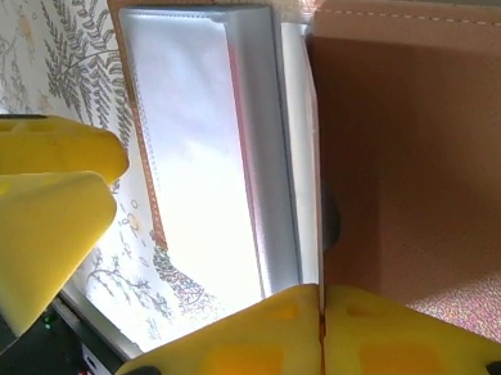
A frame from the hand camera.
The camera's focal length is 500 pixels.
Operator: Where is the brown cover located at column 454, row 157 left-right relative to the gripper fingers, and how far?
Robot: 2.5 cm to the right
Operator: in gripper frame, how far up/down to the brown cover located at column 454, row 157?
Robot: 2.4 cm up
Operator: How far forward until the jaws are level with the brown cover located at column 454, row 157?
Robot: Approximately 1.4 cm
